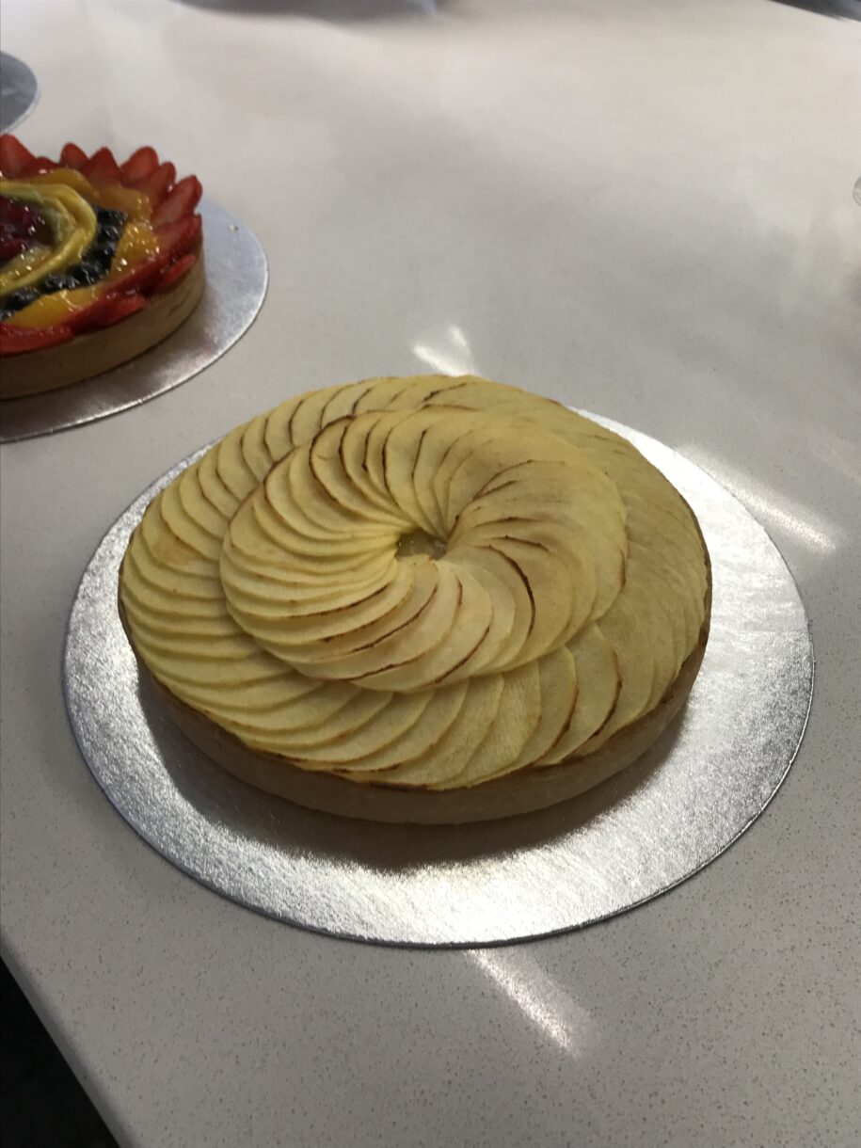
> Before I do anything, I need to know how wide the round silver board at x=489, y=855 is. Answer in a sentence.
My estimate is 25.6 centimeters.
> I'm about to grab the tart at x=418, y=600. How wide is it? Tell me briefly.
Around 22.0 centimeters, I'd say.
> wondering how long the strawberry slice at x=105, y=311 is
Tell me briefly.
around 4.0 centimeters
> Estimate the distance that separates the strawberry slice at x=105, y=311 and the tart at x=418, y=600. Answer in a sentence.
It comes to 28.6 centimeters.
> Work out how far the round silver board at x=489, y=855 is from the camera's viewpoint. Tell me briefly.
Depth: 56.5 centimeters.
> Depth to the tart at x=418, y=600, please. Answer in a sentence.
I'd say 56.5 centimeters.
